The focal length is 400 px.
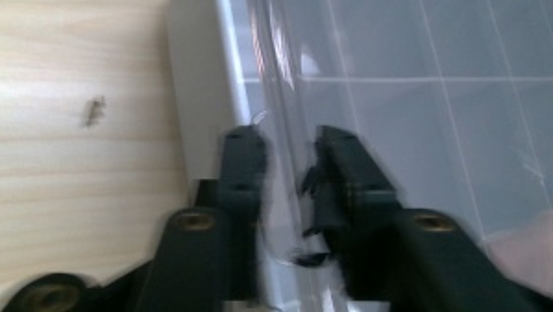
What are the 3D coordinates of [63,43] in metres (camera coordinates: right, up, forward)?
(-0.094, 0.050, 0.170)

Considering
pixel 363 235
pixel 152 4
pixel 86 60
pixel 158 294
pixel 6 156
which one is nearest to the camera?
pixel 158 294

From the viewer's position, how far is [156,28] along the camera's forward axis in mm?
195

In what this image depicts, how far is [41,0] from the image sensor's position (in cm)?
16.9

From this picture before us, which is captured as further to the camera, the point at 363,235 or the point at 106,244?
the point at 106,244

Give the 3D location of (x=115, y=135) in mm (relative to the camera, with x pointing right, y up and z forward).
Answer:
(-72, 9, 175)

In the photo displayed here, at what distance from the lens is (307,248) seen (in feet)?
0.324

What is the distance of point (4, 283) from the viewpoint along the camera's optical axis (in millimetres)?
144

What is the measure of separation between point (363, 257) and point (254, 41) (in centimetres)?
7.3

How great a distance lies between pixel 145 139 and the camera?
0.181 metres

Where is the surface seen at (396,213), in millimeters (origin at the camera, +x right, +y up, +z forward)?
(22, -11, 77)

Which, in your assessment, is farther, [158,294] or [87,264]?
[87,264]

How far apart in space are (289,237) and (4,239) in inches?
4.56

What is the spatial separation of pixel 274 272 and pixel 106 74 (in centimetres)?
12.9

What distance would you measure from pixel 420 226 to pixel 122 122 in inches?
5.67

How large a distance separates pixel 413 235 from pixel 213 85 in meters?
0.085

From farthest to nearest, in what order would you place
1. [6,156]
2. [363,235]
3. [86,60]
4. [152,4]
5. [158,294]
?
[152,4], [86,60], [6,156], [363,235], [158,294]

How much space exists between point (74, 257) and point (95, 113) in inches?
2.41

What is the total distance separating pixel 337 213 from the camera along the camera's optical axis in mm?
84

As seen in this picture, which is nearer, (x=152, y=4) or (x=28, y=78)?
(x=28, y=78)

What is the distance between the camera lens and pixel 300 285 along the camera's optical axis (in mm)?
100

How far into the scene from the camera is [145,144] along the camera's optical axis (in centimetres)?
18.1

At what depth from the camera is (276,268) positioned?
0.097m
